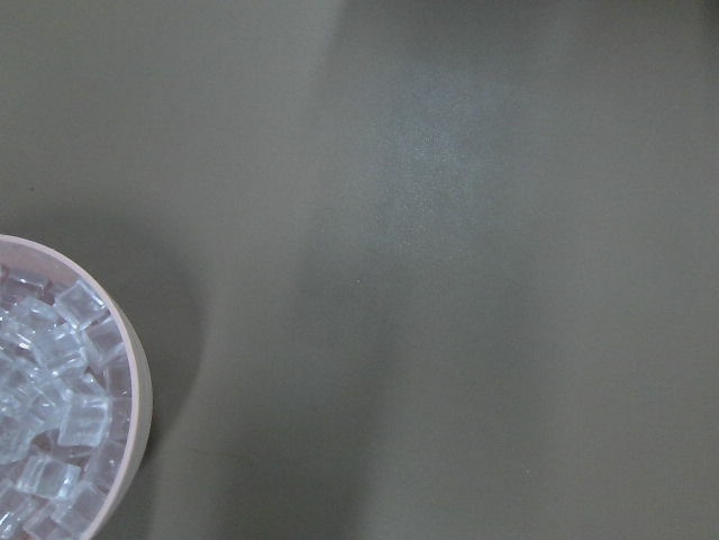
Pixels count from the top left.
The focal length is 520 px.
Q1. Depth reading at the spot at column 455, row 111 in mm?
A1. ~417 mm

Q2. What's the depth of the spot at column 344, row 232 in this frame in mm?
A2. ~392 mm

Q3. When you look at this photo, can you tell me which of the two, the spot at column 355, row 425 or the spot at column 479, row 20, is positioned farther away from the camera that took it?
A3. the spot at column 479, row 20

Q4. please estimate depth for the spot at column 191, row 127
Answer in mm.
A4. ~414 mm

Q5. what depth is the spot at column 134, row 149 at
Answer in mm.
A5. ~410 mm

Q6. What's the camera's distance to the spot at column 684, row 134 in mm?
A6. ~410 mm

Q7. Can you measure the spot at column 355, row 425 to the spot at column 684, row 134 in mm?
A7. ~341 mm

